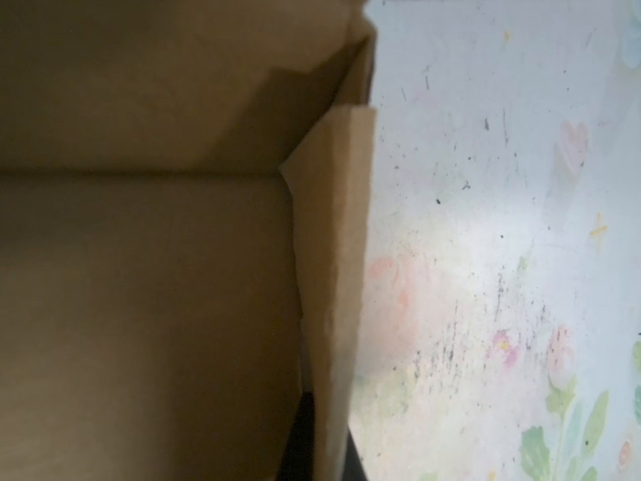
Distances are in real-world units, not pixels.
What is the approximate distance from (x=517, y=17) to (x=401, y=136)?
0.337 ft

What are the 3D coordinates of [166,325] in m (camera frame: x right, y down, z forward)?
(-0.045, 0.024, 0.078)

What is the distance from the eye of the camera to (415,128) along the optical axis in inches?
4.72

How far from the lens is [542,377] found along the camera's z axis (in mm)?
174

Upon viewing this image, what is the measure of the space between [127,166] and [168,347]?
49 mm

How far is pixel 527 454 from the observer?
6.67 inches

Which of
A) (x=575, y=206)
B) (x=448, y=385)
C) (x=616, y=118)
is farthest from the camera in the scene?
(x=616, y=118)

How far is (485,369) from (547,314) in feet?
0.208

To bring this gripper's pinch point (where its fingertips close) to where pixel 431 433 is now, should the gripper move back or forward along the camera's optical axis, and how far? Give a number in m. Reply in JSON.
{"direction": "forward", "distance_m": 0.038}

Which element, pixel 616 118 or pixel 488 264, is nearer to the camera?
pixel 488 264

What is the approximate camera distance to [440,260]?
12.9cm

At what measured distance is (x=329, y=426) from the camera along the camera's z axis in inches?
2.76

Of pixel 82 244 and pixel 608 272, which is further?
pixel 608 272

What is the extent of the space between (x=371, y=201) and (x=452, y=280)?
5.9 centimetres

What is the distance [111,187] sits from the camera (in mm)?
71

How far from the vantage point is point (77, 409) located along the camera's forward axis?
6.9cm

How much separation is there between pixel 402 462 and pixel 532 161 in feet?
0.545

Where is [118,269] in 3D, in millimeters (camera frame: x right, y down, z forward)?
(-55, 8, 73)

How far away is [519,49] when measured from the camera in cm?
15.1

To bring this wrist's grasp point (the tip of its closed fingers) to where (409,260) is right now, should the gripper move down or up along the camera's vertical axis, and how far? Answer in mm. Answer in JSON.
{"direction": "up", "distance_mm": 46}

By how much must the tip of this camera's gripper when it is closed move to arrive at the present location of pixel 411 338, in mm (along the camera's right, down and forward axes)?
(44, -12, 30)

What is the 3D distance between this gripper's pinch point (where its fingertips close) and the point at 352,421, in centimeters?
2.8

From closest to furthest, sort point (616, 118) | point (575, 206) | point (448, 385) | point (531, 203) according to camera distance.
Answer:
point (448, 385), point (531, 203), point (575, 206), point (616, 118)

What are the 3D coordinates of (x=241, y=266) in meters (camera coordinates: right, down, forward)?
(-0.026, 0.008, 0.087)

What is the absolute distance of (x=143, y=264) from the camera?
7.5cm
